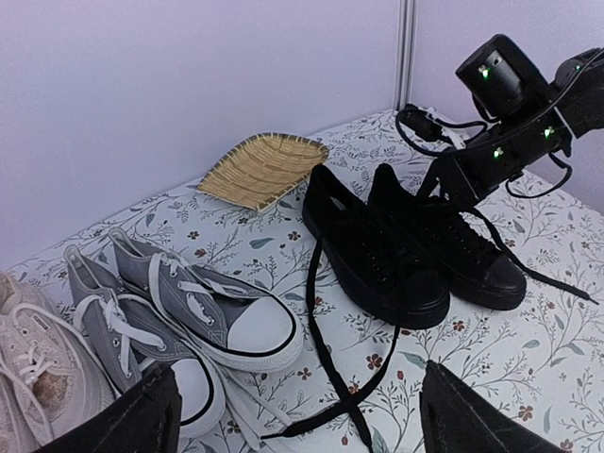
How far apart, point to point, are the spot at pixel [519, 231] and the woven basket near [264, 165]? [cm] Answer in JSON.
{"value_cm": 43.9}

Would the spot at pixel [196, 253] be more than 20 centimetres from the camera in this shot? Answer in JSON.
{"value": true}

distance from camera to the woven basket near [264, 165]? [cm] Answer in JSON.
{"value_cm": 55.8}

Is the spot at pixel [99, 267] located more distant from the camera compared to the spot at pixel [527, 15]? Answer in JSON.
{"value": false}

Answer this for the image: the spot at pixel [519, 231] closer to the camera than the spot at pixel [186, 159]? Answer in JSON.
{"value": true}

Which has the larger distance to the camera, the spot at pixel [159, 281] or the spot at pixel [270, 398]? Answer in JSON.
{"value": "spot at pixel [159, 281]"}

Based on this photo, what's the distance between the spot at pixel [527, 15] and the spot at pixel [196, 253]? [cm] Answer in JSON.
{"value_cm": 74.1}

